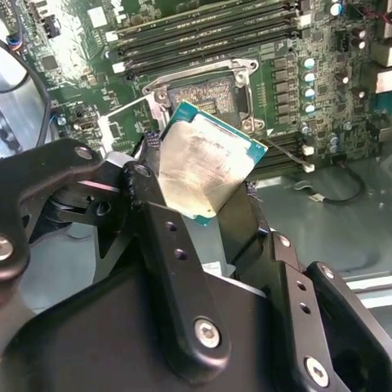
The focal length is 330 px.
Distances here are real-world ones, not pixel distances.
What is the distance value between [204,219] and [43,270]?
0.717 feet

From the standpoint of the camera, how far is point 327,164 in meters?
0.34

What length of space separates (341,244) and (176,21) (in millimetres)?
218

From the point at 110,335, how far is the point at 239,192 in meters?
0.10

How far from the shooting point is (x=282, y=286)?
0.09 m

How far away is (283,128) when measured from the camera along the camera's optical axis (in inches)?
12.35

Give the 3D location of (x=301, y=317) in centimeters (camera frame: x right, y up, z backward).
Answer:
(2.6, -3.0, -8.2)

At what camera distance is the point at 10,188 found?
0.07 m

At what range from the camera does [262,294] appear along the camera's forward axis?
0.09m

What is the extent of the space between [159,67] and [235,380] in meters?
0.26

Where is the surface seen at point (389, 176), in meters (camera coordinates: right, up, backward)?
(0.160, 0.017, -0.277)

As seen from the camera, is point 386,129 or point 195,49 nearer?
point 195,49

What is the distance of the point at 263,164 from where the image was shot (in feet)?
1.10

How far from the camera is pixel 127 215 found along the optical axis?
0.324 feet

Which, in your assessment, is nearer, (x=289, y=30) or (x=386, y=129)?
(x=289, y=30)

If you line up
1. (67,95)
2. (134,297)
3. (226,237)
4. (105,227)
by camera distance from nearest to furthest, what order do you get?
1. (134,297)
2. (105,227)
3. (226,237)
4. (67,95)

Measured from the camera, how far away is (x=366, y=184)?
0.31 meters

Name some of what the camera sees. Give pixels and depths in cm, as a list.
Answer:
- thin locking lever (282, 150): 32.4 cm
